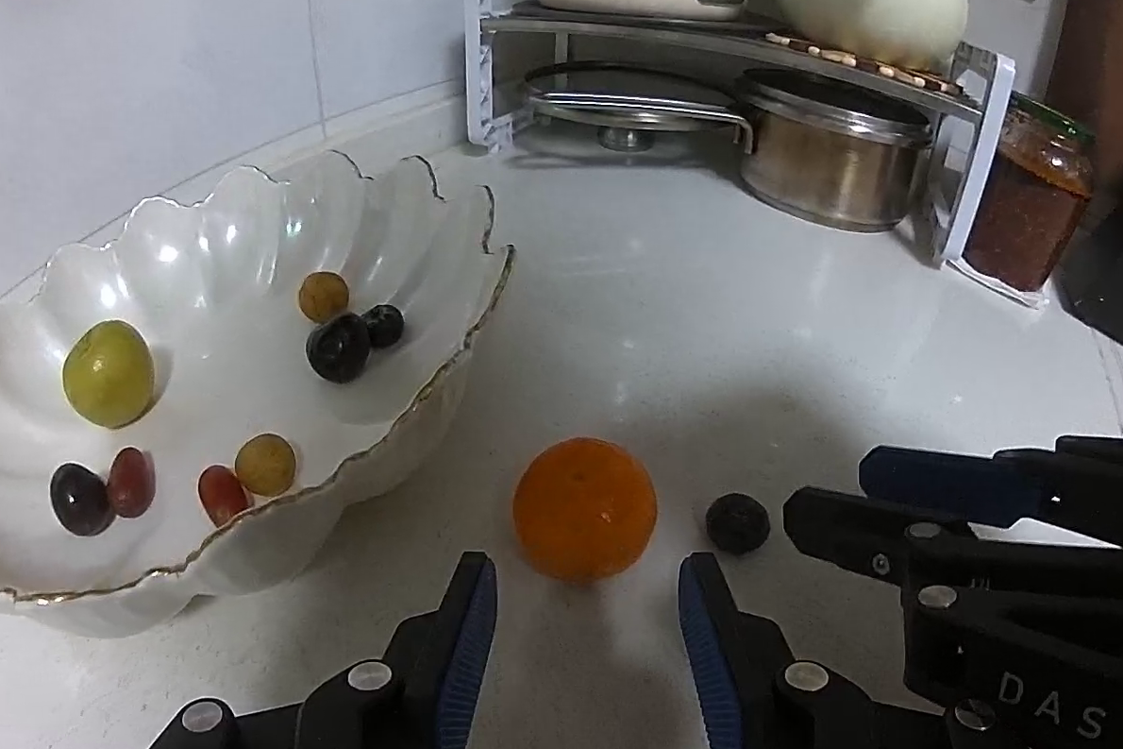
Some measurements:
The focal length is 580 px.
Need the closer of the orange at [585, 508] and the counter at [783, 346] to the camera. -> the orange
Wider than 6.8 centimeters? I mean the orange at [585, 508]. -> no
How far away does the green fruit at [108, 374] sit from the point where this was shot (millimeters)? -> around 189 millimeters
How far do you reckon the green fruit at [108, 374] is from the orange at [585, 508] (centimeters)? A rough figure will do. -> around 21 centimeters
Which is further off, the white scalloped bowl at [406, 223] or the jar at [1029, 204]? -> the jar
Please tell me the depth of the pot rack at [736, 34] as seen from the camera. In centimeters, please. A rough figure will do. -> around 34 centimeters
